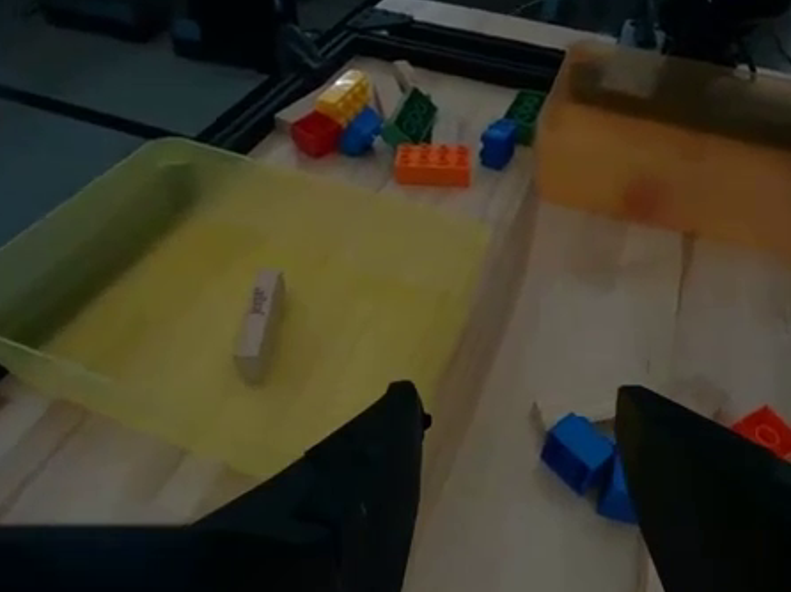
is the yellow tray seen at (103, 303) over 60 centimetres wide
A: No
B: Yes
A
Could a parallel gripper set to 2 centimetres close around the small blue brick seen at (575, 454)?
A: Yes
B: No
B
How far back from the lens is the small blue brick seen at (575, 454)?
A: 11.7 centimetres
B: 18.9 centimetres
C: 30.4 centimetres
D: 7.3 centimetres
C
What distance separates the yellow tray seen at (103, 303) from the small blue brick seen at (575, 454)?
A: 49.9 centimetres
B: 32.6 centimetres
B
How far away does the yellow tray seen at (103, 303) sit from the point where this was shot?
A: 128.6 centimetres
B: 70.4 centimetres
C: 38.6 centimetres
D: 21.1 centimetres
C
Please tell me the depth of the yellow-orange brick seen at (343, 98) as seen from the camera.
A: 77.0 centimetres
B: 53.3 centimetres
C: 111.4 centimetres
B
